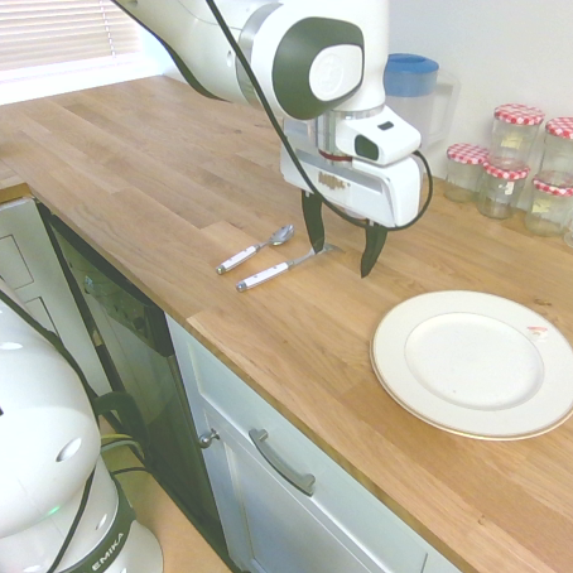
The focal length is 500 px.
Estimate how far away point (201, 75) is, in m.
0.47
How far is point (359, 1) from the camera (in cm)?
45.0
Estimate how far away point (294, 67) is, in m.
0.41
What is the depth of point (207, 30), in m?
0.45
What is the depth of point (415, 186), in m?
0.55
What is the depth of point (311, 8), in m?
0.42
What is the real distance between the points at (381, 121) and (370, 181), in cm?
6.4
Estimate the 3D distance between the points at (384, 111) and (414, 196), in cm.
9.7
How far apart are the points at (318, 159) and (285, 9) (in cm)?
20.0
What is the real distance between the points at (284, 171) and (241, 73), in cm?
21.4
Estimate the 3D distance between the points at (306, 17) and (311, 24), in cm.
0.8
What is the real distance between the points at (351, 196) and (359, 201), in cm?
1.2
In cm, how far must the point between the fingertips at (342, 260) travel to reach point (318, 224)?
6.0
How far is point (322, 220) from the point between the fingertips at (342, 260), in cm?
6.2
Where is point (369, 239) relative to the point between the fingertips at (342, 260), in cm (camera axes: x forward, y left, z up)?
-7.2, -3.2, 2.0
